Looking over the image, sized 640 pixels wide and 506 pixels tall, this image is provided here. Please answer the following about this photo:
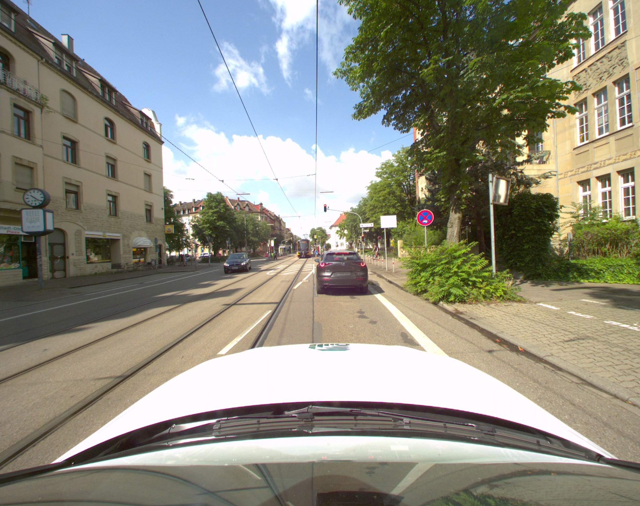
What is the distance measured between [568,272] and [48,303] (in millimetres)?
19705

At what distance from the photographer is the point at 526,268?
9060mm

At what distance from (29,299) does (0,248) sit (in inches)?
418

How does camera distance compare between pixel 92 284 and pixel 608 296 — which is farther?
pixel 92 284

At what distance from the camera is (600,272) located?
26.8 ft

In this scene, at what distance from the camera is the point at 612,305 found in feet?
17.2

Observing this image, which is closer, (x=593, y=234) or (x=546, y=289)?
(x=546, y=289)

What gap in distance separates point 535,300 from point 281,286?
835 centimetres

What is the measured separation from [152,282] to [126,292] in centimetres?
540

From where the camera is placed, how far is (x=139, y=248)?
27604mm

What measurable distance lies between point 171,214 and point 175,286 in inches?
1224

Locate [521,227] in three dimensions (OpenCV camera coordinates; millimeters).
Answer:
(7179, -899, 8739)

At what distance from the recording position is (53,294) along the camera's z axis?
12552 millimetres

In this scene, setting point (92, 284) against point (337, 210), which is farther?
point (337, 210)

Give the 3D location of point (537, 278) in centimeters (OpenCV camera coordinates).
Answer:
(788, 91, 892)

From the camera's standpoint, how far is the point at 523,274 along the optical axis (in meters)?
9.13

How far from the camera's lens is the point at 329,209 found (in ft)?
92.3

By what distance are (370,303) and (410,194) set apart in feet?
109

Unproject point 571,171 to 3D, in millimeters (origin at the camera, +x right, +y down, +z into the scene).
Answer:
(13388, -4262, 12947)

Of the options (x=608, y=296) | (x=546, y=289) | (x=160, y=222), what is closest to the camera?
(x=608, y=296)

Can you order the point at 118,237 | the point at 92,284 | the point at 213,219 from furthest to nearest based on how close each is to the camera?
the point at 213,219
the point at 118,237
the point at 92,284

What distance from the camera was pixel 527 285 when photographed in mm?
8164

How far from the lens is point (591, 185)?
12018 millimetres
